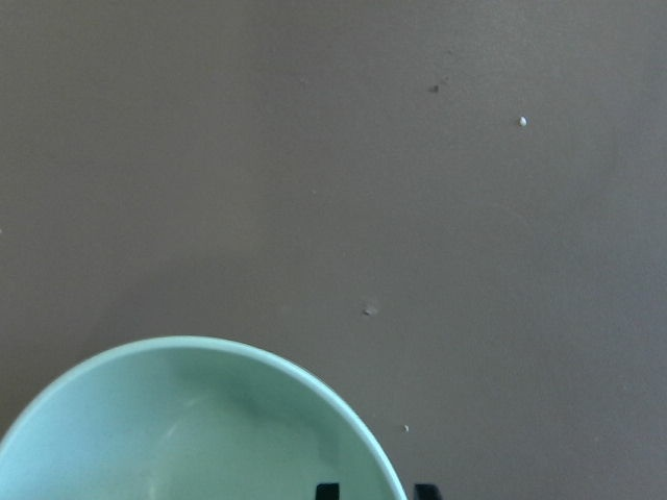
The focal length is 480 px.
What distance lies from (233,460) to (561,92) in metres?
0.193

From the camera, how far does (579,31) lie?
190mm

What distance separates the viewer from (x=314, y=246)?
19.5 cm

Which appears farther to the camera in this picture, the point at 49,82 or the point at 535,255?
the point at 49,82

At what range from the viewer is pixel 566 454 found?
0.593 feet

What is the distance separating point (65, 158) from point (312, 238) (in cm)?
11.4

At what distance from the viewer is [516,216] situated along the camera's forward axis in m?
0.188

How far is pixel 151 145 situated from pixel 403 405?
0.150 m

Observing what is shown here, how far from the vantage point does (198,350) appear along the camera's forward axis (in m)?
0.173

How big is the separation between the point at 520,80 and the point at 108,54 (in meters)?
0.174

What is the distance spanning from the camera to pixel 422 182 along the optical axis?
0.632 feet

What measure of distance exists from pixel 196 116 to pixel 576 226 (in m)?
0.160

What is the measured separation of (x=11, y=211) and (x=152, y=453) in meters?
0.121

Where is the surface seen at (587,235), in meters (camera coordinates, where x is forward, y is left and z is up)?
(0.185, -0.097, 0.005)

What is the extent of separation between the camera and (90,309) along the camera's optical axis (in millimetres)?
203

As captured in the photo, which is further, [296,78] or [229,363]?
[296,78]

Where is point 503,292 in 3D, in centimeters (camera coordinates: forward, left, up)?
(18.7, -6.6, -1.7)

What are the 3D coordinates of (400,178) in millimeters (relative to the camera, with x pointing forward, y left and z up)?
(194, -26, 28)

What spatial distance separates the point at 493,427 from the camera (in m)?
0.184

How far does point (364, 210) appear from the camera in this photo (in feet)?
0.637

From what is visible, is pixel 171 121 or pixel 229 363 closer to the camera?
pixel 229 363
